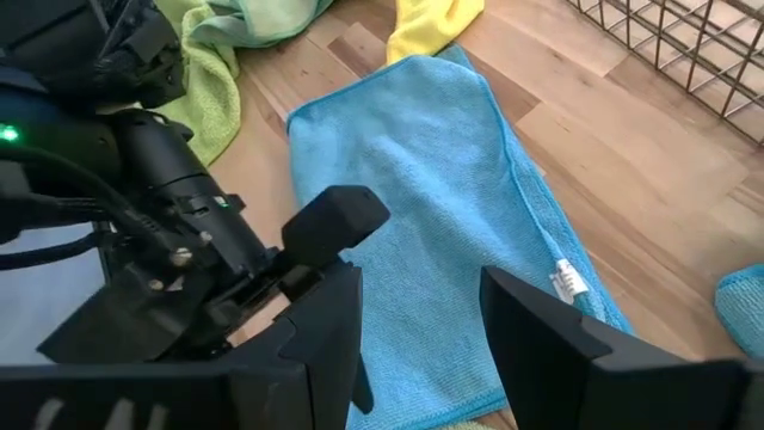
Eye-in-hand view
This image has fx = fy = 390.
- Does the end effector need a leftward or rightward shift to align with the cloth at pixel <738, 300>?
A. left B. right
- B
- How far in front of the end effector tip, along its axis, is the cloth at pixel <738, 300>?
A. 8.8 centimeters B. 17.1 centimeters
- A
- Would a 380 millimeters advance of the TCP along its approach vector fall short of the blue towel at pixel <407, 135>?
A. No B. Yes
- A
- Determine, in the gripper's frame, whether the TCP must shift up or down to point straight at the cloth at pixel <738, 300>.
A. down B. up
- A
